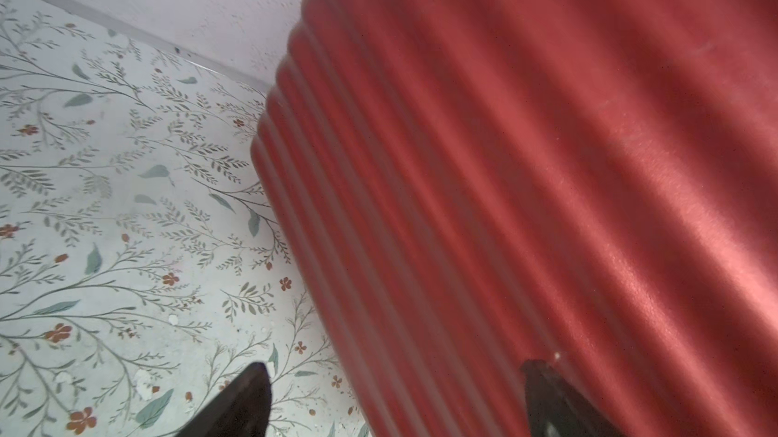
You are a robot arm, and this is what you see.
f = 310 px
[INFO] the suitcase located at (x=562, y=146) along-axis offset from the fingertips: 6.5 centimetres
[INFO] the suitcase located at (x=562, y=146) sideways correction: right 6.6 centimetres
